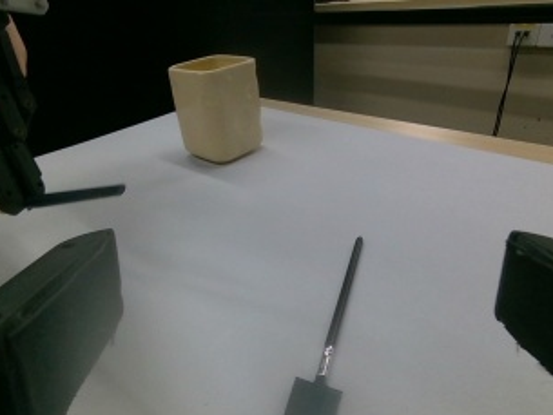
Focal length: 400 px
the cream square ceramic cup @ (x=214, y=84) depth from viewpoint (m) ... 0.423
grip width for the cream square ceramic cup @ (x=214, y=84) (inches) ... 3.8
